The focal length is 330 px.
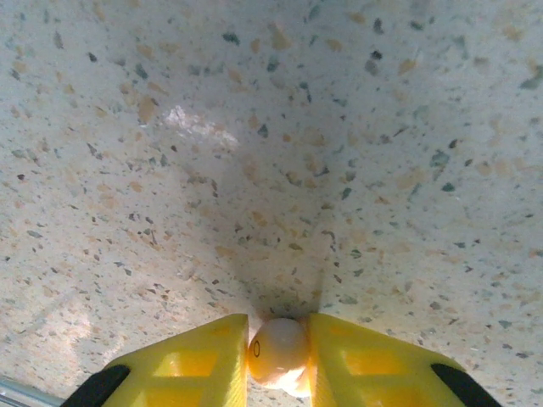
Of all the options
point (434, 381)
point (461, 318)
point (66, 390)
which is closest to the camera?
point (434, 381)

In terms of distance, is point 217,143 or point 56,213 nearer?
point 217,143

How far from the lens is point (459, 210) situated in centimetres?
6.5

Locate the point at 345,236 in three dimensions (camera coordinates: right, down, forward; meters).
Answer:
(0.016, 0.007, 0.074)

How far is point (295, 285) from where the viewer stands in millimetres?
85

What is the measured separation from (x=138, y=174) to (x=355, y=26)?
0.055 m

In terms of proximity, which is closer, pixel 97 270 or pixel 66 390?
pixel 97 270

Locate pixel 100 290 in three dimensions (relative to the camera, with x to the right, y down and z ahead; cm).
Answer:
(-5.5, 2.6, 10.4)

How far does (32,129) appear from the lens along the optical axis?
0.249ft

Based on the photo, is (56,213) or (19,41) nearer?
(19,41)

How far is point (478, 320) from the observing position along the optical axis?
0.079 m

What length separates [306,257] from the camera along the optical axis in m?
0.080

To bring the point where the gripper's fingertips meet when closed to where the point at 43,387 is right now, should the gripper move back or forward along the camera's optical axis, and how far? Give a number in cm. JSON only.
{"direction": "forward", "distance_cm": 6.4}

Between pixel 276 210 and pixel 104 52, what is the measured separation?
0.046 m

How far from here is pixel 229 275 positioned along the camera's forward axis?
0.290 feet

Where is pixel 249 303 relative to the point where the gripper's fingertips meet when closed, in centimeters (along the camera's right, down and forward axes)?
(-0.8, -0.7, 0.0)

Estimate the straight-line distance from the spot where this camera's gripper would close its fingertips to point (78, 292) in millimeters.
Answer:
67

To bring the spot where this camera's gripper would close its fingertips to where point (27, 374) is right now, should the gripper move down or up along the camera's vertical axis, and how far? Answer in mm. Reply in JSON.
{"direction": "down", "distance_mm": 43}

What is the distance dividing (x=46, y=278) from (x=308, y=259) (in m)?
0.087

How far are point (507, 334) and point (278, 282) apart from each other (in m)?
0.057

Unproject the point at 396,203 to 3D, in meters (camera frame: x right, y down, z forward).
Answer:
(0.025, -0.001, 0.067)

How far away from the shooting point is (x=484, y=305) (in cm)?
7.6

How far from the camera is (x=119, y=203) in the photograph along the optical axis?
0.271 feet

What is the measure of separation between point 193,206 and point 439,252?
0.056 m

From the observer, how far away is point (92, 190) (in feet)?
0.270

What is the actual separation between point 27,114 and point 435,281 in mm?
100

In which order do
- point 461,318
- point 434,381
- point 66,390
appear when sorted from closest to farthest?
1. point 434,381
2. point 461,318
3. point 66,390
